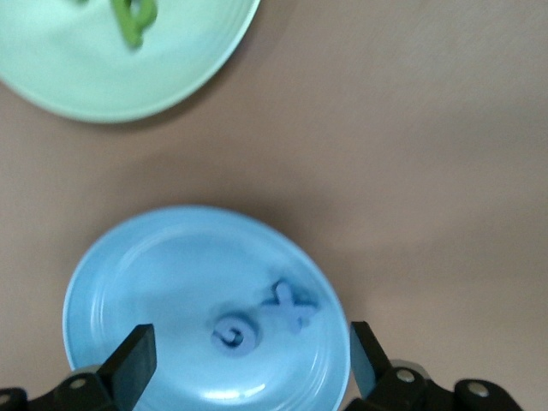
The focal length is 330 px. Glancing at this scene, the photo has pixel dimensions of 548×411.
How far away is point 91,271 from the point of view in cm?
22.5

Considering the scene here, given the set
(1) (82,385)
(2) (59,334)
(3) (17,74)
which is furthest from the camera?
(2) (59,334)

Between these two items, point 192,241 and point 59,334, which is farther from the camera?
point 59,334

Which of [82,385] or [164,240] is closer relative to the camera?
[82,385]

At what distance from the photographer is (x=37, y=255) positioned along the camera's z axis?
25.1cm

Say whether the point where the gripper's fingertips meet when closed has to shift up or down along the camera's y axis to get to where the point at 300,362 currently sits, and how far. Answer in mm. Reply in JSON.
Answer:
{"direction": "down", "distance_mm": 51}

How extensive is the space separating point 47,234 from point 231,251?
0.144 meters

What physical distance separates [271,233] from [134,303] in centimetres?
12.2

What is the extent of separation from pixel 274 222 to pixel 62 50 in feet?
0.574

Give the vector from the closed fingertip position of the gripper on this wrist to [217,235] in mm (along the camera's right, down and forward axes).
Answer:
(-28, -40, 57)

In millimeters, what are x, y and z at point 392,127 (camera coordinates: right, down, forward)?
(72, -49, 205)

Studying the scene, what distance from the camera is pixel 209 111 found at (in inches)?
8.46

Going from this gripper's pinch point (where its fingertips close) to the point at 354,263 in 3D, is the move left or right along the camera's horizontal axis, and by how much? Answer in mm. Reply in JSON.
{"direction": "right", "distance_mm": 64}

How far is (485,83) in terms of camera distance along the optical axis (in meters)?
0.194

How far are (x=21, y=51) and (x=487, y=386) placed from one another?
285 millimetres

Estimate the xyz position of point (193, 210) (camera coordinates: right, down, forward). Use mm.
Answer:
(-53, 2, 213)

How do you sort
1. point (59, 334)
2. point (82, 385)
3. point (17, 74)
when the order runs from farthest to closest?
1. point (59, 334)
2. point (17, 74)
3. point (82, 385)

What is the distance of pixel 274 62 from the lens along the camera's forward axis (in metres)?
0.205

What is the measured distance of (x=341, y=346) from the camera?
0.701 feet

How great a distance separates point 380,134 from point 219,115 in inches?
4.06

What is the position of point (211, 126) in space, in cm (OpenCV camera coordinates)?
(-4.2, -5.3, 21.7)

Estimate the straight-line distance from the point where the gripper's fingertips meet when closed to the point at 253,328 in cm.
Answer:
7.6

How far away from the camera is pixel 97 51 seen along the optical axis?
8.21 inches

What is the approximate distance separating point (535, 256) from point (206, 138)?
0.226 metres

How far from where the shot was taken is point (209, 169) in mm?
223

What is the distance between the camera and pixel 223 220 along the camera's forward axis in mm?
212

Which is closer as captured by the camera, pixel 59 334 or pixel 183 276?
pixel 183 276
